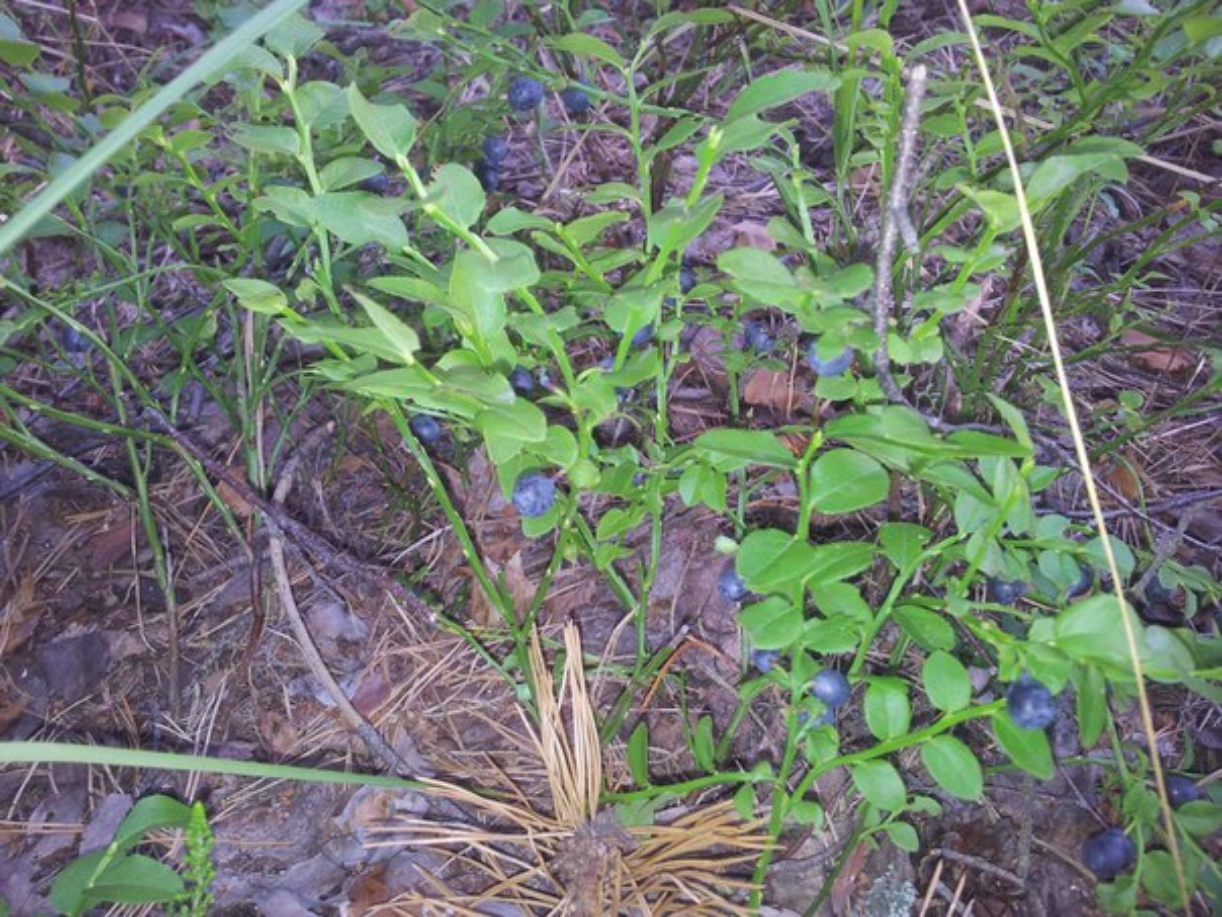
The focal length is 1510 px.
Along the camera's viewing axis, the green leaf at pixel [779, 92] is 13.7 inches out.
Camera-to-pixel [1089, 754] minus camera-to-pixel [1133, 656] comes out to 5.2 inches.
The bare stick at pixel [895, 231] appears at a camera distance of 13.9 inches.
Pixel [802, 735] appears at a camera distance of 15.3 inches.
